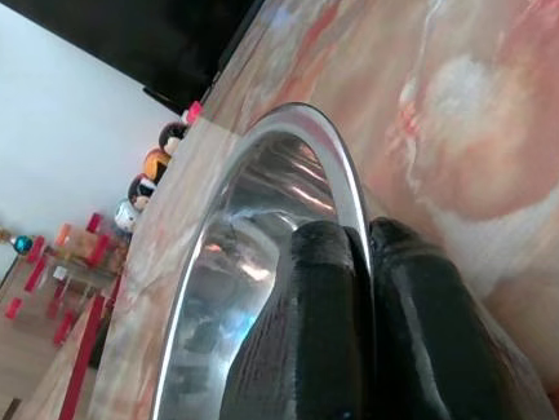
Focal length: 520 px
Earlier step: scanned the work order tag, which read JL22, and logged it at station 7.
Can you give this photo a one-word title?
Grasp
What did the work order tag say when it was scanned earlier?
It read JL22
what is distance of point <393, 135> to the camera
219 mm
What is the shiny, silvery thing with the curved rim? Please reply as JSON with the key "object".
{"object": "metal bowl"}
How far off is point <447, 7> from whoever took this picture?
238 mm
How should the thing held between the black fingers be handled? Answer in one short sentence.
Keep a firm grip on its rim and lift it slowly so it doesn't tip or slip.
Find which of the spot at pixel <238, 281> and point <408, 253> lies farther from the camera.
the spot at pixel <238, 281>
